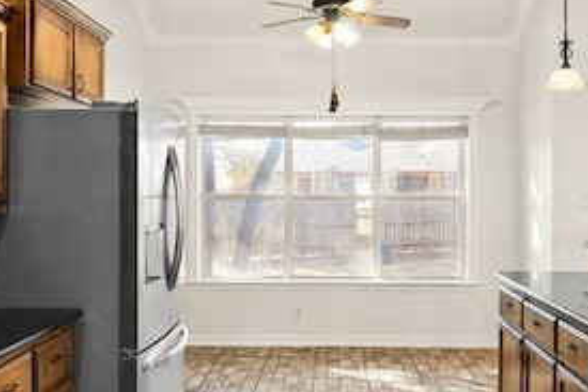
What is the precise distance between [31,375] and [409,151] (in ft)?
16.1

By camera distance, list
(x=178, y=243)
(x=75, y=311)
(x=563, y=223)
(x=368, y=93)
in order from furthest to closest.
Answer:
(x=368, y=93)
(x=563, y=223)
(x=178, y=243)
(x=75, y=311)

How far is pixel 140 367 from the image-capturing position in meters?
3.15

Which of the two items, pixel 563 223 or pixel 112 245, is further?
pixel 563 223

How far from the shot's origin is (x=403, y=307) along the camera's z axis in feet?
22.5

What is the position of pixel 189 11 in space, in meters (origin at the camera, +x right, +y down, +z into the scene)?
(-0.93, -1.64, 6.59)

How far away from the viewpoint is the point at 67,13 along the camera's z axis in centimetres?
376

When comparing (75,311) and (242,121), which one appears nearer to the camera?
(75,311)

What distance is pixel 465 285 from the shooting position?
267 inches

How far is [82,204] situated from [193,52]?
412cm

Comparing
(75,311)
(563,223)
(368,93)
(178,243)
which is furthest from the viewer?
(368,93)

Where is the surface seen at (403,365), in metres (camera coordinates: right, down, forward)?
(0.93, 1.44, 6.09)

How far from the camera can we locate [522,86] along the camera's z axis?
660 centimetres

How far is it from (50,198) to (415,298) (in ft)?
14.4

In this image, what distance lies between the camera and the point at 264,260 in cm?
705

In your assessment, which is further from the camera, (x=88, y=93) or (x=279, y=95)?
(x=279, y=95)

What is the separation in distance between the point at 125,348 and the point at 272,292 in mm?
3862

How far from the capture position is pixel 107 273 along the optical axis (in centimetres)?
312

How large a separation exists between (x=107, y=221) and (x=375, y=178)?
4183 millimetres

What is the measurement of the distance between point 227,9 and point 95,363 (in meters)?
4.13

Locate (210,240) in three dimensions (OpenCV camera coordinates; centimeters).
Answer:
(-80, 44, 708)

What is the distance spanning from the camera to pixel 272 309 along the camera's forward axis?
22.8 feet

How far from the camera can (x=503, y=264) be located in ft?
22.1
